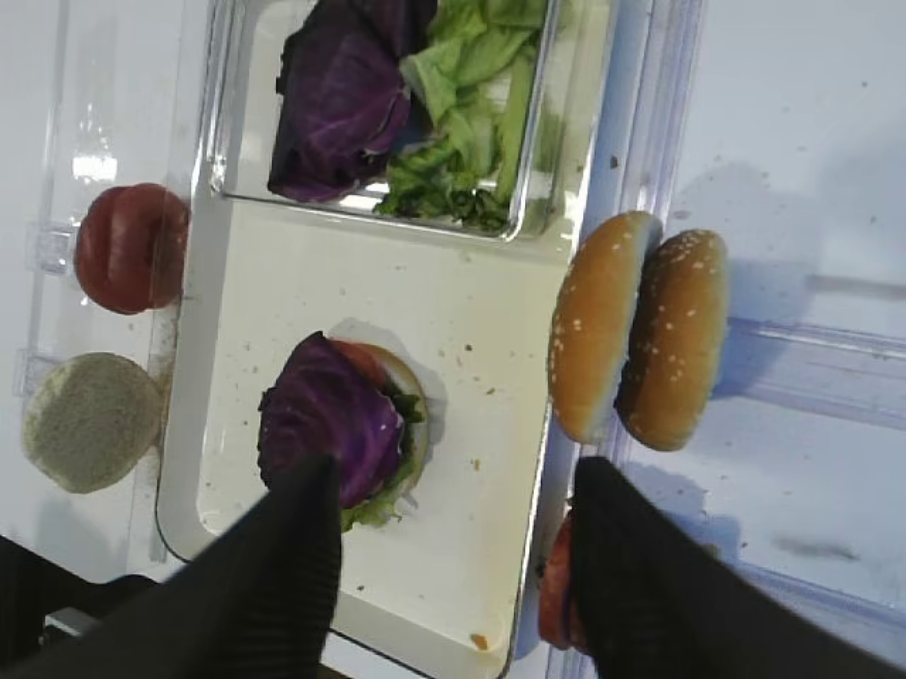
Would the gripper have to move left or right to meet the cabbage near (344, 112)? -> left
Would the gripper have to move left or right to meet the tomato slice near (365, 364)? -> left
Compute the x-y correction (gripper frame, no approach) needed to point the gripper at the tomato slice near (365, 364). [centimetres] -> 4.7 centimeters left, 8.6 centimeters down
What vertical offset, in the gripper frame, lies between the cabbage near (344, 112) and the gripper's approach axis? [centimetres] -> 3.9 centimeters up
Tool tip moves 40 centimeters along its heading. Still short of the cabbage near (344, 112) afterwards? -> no
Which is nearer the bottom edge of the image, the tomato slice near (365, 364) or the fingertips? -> the fingertips
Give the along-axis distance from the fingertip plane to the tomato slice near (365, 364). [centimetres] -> 23.9 centimeters
